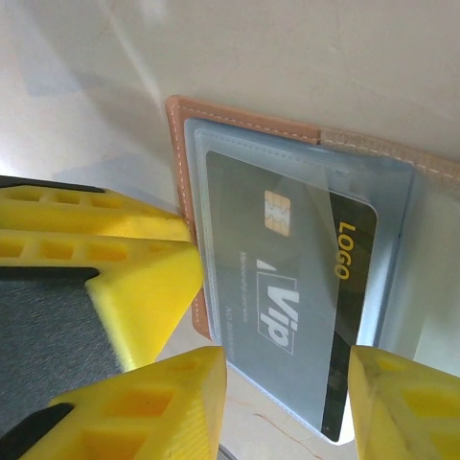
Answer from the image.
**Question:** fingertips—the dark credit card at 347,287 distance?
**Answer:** 2.4 cm

